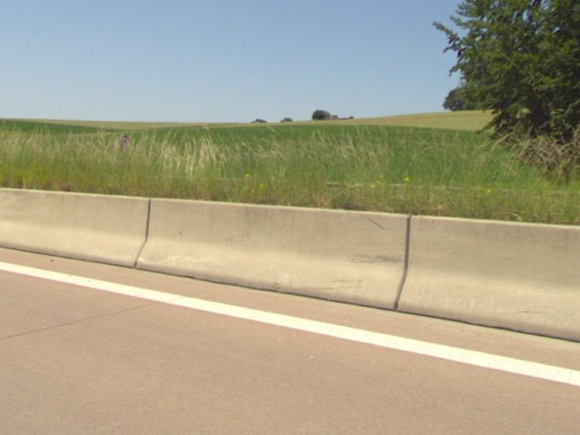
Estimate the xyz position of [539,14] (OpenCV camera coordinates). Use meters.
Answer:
(12.36, -9.82, 36.92)

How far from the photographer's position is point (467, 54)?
39.5 m

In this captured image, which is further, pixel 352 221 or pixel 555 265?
pixel 352 221

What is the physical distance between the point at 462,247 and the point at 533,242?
603 millimetres

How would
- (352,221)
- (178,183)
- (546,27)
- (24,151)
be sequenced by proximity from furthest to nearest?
(546,27) → (24,151) → (178,183) → (352,221)

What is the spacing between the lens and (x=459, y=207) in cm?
697

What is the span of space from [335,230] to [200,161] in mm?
2873

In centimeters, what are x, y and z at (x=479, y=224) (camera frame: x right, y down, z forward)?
(158, 4, 639)

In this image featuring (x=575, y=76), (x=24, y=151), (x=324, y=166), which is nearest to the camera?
(x=324, y=166)

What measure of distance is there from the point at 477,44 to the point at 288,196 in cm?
3451

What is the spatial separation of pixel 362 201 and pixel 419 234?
912 millimetres

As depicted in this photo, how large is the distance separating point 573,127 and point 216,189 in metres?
31.9

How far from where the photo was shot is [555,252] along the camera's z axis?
598cm

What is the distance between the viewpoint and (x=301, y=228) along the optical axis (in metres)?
7.50

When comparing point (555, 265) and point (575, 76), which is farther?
point (575, 76)

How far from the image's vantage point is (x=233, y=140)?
8.85m

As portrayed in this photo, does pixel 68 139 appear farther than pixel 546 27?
No

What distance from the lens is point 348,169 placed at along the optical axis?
9.33 m

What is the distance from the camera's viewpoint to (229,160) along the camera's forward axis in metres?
9.49

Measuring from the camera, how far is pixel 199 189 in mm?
8836

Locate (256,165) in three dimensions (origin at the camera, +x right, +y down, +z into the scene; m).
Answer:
(-0.47, -0.72, 10.36)

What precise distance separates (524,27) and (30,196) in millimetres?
35095

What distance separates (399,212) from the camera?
7.18 m
